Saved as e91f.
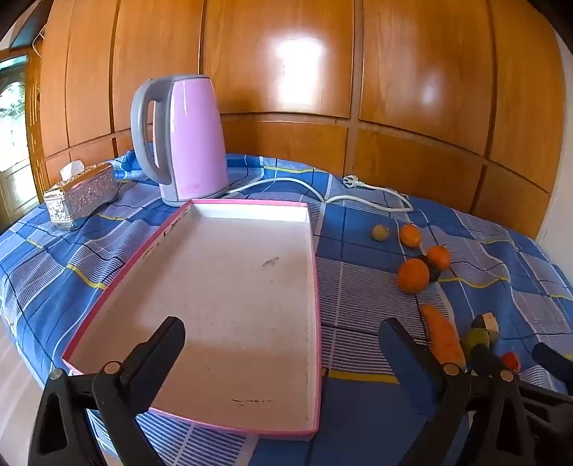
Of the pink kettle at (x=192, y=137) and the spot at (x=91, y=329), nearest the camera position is the spot at (x=91, y=329).
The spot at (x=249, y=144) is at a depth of five hundred fifty-one millimetres.
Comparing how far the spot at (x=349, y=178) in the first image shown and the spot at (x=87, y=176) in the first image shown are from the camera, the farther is the spot at (x=349, y=178) in the first image shown.
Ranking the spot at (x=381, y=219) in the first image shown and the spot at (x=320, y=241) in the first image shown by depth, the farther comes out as the spot at (x=381, y=219) in the first image shown.
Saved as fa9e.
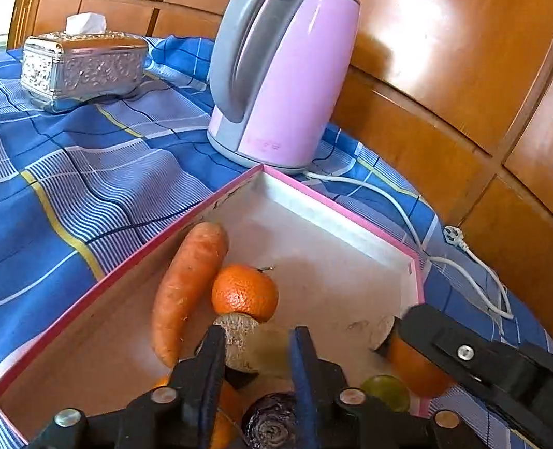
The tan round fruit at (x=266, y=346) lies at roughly one hundred forty-eight millimetres from the camera.
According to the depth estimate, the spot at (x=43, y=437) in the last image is forty-six millimetres from the camera.
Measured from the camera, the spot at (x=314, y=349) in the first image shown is one hundred thirty-nine millimetres away.
